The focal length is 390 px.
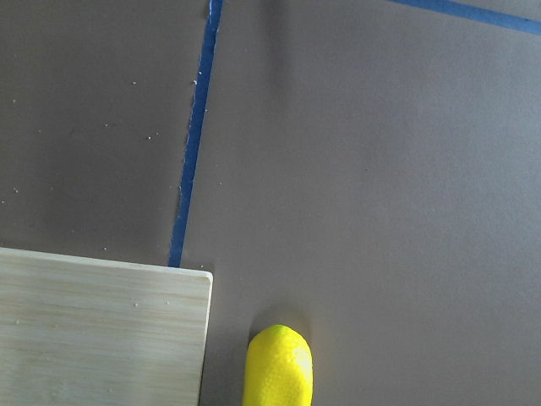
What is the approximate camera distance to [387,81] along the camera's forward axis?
1.050 feet

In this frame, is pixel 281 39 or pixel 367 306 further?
pixel 367 306

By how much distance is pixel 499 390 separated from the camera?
0.348 metres

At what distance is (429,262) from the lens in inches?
13.19

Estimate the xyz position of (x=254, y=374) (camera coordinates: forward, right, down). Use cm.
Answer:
(29.6, -1.3, 13.1)

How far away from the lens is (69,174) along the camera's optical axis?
1.019ft

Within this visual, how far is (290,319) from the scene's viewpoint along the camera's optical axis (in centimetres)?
33.1

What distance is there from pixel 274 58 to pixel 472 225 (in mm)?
218

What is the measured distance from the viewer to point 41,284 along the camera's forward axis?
30.4cm

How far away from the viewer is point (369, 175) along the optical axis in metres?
0.326

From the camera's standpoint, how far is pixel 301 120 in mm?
318

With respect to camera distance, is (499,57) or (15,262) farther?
(499,57)

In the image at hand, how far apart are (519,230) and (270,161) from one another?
22.4cm

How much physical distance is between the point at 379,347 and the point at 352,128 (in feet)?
0.620

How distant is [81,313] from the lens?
0.308 metres

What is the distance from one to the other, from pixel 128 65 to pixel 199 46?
0.057 meters

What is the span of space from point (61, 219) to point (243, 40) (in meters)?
0.204

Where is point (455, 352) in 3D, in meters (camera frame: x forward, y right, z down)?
(0.343, 0.161, 0.132)

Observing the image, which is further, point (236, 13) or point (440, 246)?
point (440, 246)

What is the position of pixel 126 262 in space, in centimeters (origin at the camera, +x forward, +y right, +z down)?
(31.6, -11.7, 4.9)

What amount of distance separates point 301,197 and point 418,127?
0.373 feet
